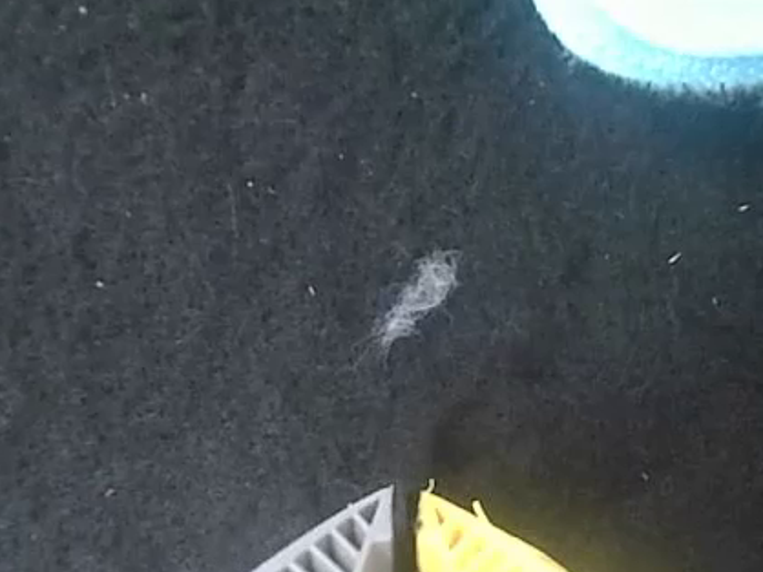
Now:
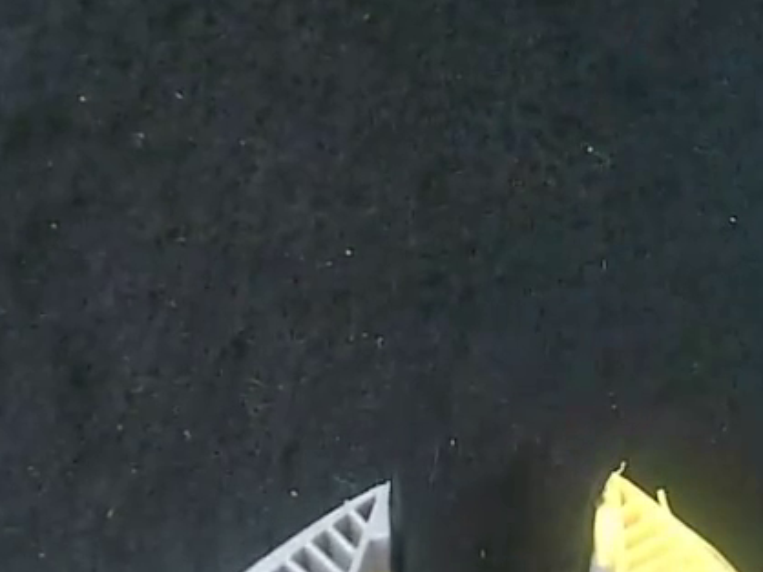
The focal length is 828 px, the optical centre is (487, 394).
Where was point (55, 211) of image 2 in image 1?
out of view
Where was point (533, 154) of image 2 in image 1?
out of view
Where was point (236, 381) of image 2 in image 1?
[8, 186]
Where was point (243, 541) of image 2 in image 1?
[66, 347]
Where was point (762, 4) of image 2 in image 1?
out of view
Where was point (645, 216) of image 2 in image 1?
out of view
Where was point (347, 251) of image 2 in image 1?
[83, 10]
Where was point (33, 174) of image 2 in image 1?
out of view
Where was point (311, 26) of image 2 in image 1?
out of view
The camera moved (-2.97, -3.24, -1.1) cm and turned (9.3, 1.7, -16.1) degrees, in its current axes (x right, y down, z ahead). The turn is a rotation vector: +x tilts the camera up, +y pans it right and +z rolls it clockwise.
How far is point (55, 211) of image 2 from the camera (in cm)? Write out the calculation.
Same point in image 1: out of view, so can't triangulate
Depth by eye ≈ 16.9 cm
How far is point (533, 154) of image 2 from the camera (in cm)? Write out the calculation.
Same point in image 1: out of view, so can't triangulate
Depth by eye ≈ 17.3 cm
